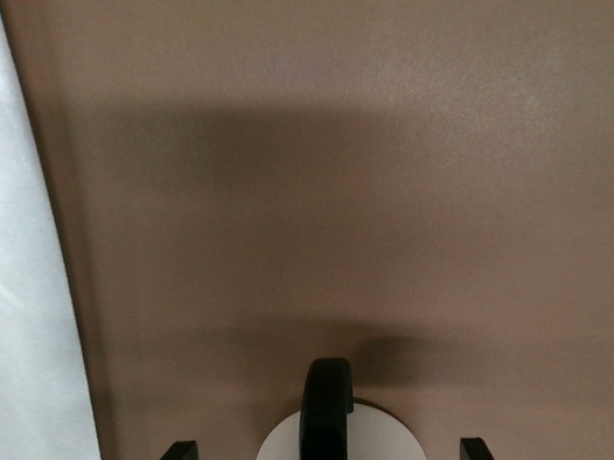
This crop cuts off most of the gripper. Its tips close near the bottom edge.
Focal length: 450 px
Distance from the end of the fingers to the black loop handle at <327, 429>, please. ~0.5in
